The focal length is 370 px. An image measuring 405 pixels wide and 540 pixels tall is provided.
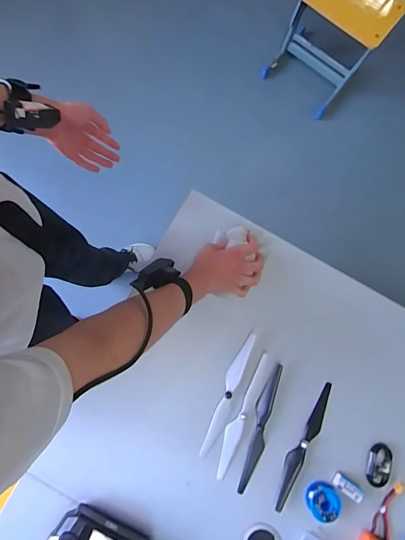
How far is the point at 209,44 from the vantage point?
1936 mm

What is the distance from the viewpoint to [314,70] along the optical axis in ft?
5.11

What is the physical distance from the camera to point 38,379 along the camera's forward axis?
0.960 feet

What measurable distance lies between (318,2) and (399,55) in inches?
27.08

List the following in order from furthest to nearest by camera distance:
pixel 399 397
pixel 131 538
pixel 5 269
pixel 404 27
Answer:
1. pixel 404 27
2. pixel 399 397
3. pixel 131 538
4. pixel 5 269

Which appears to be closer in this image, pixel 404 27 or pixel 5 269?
pixel 5 269

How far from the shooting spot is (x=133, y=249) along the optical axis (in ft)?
4.63

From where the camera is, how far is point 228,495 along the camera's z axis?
2.288 feet

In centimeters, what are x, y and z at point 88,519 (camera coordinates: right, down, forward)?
(-18.8, 40.1, 63.4)

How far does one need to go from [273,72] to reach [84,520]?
5.885 feet

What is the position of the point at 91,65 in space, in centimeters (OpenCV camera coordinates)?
(-60.8, -112.1, 188.5)

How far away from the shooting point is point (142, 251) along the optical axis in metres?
1.41

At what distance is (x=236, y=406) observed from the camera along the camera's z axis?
2.313ft

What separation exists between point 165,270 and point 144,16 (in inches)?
77.94

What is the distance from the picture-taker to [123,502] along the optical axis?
673 millimetres

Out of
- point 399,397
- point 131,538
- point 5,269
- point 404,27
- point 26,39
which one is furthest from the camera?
point 26,39

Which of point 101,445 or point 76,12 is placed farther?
point 76,12

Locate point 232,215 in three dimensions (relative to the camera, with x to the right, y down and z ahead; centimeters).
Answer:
(6.0, -11.5, 73.9)

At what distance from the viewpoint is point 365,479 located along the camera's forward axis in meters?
0.71

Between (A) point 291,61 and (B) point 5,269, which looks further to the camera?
(A) point 291,61

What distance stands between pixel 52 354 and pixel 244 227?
47.8cm

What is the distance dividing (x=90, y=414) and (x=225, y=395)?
10.24 inches

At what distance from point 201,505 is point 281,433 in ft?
0.62
